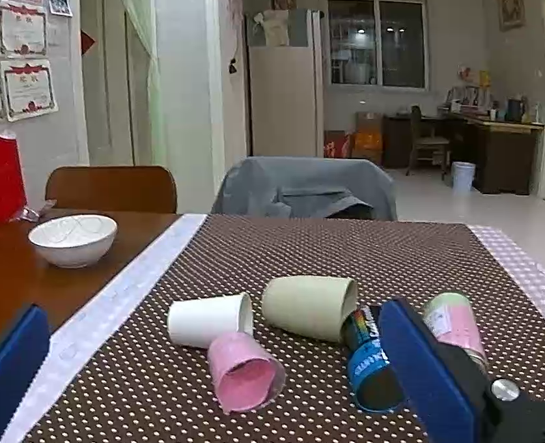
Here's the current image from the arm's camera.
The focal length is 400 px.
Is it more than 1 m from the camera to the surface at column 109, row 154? Yes.
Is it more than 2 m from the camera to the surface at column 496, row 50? Yes.
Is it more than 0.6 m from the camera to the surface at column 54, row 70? Yes.
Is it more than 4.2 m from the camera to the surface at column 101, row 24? No.
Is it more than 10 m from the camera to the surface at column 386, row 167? No.
